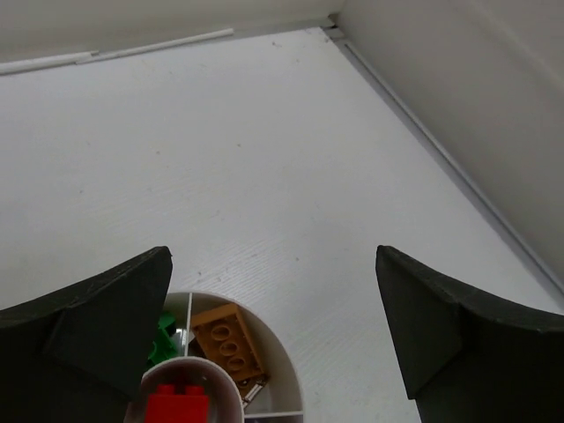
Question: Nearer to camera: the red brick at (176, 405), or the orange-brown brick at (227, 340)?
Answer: red brick

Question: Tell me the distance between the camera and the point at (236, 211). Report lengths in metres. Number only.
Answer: 0.369

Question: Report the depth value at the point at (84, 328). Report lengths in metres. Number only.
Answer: 0.087

